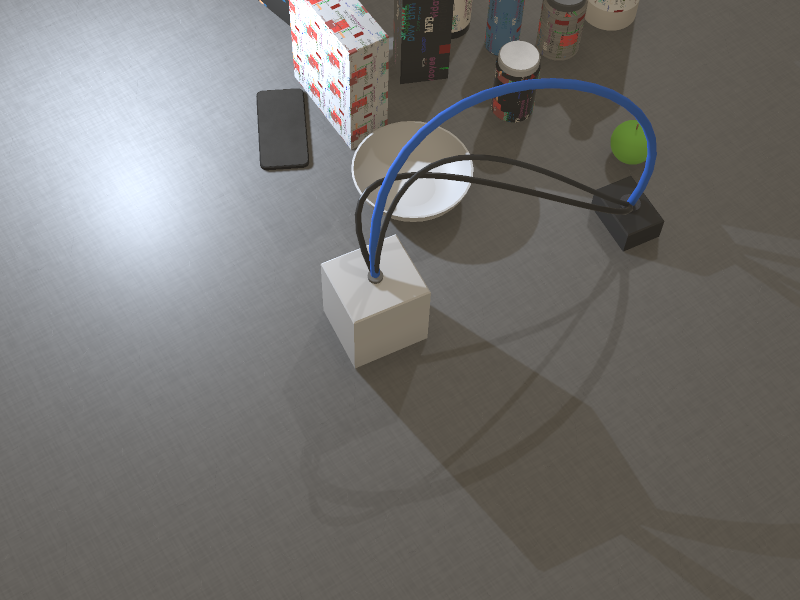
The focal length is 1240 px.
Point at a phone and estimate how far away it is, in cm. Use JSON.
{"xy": [282, 129], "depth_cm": 183.0}
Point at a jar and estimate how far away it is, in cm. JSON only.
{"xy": [515, 69], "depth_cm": 175.9}
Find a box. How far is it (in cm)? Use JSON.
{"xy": [342, 64], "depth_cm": 169.0}
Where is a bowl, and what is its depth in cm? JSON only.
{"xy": [424, 191], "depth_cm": 178.0}
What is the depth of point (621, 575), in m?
1.49
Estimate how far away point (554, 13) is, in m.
1.84
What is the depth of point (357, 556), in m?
1.49
